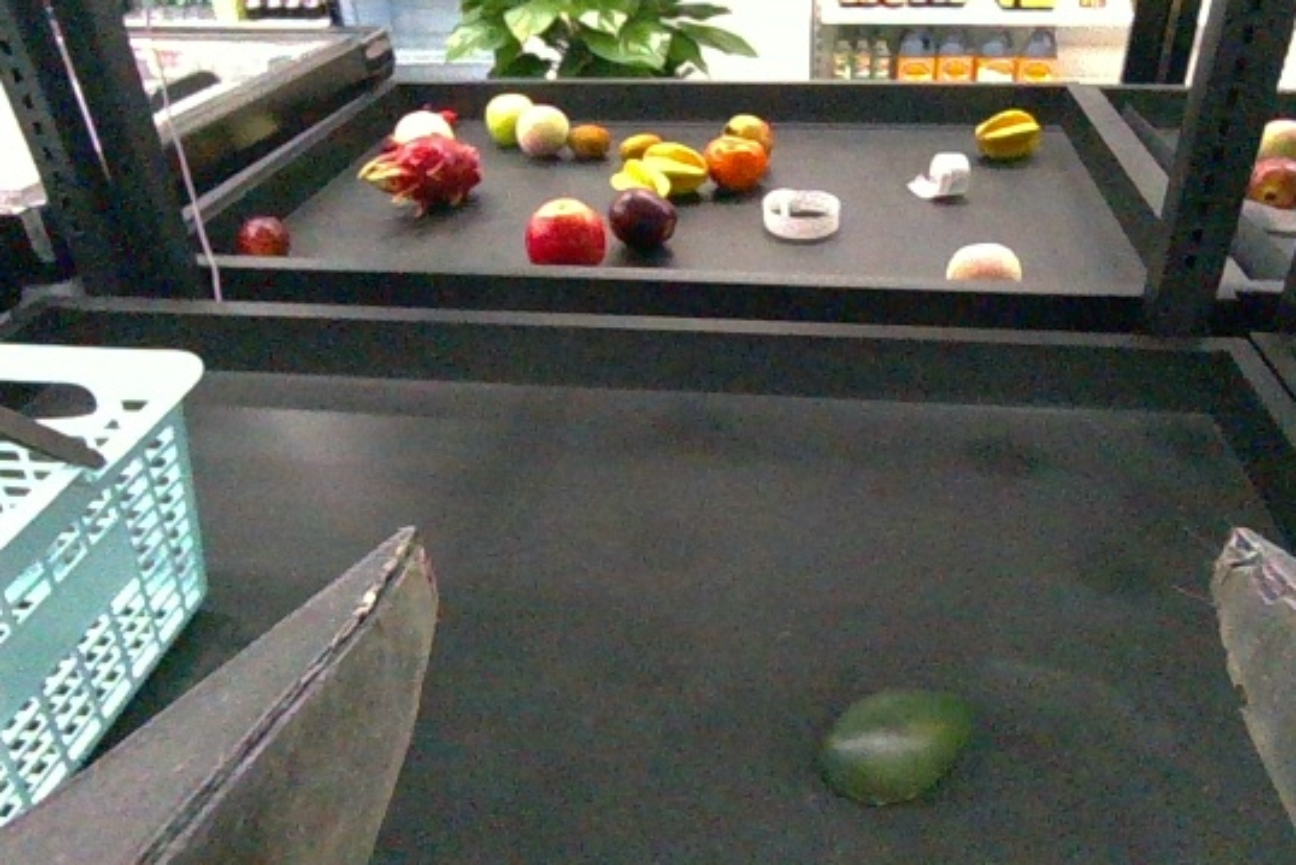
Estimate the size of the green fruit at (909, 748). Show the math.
Real span: about 8.4 cm
Edges: (820, 748), (967, 748)
Span in pixels = 967 - 820 = 147 px
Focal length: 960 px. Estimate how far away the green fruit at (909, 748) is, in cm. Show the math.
Depth = focal length * real span / span in pixels = 960 * 8.4 / 147 = 54.9 cm
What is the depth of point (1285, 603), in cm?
8.7
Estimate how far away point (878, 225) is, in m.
1.22
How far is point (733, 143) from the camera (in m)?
1.31
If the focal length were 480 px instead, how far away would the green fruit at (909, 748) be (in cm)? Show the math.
Depth = focal length * real span / span in pixels = 480 * 8.4 / 147 = 27.4 cm
